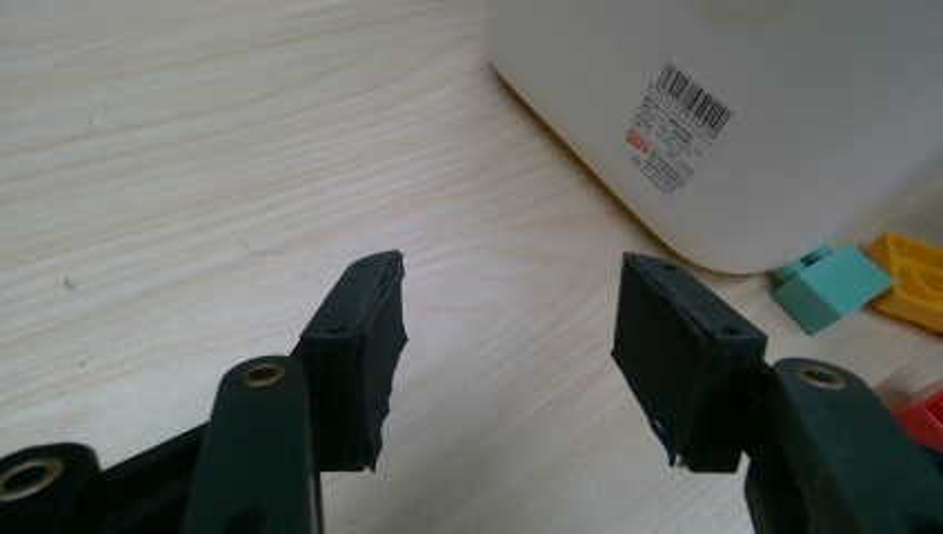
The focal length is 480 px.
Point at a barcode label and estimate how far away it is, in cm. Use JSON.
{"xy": [695, 103], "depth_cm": 13.6}
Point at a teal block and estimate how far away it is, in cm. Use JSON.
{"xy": [837, 279], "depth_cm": 16.5}
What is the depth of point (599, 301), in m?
0.166
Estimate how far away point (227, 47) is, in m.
0.223
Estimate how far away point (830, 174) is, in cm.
12.7
